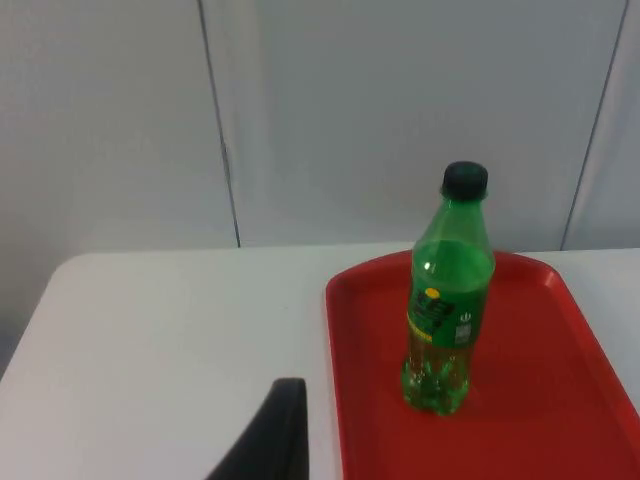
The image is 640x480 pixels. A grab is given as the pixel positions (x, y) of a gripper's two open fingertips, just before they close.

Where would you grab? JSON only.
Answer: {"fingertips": [[403, 209], [518, 220]]}

